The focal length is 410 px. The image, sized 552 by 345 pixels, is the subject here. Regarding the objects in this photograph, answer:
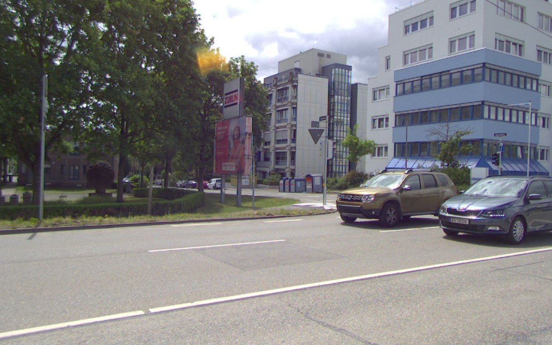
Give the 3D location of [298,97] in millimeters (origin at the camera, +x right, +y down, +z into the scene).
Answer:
(3590, -11919, 67727)

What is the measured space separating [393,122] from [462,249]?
4560 cm

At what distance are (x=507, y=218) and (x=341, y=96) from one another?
65.0 metres

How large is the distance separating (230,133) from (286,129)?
1818 inches

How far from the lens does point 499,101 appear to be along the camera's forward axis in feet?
145

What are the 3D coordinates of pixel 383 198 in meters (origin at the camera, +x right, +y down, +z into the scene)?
(3.07, 0.72, 12.04)

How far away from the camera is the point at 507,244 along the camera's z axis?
346 inches

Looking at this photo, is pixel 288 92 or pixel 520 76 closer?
pixel 520 76

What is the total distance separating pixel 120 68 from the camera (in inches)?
737

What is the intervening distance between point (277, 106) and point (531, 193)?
62.2 meters

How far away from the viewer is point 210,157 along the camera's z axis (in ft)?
89.0

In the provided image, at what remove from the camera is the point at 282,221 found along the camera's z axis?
11994 millimetres

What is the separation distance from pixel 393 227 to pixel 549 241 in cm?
332

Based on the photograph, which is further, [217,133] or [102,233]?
[217,133]

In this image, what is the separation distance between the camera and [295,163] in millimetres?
67860

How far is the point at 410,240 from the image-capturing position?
9.01m

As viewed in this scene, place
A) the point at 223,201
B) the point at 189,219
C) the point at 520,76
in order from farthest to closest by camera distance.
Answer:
the point at 520,76 → the point at 223,201 → the point at 189,219

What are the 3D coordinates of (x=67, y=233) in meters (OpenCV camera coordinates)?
(-4.68, 1.31, 8.83)

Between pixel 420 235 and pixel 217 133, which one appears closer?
pixel 420 235

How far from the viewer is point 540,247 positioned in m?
8.39

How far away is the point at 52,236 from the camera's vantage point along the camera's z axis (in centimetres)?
834

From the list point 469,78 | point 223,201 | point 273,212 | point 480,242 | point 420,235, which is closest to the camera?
point 480,242

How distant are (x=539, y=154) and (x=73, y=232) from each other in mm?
54863
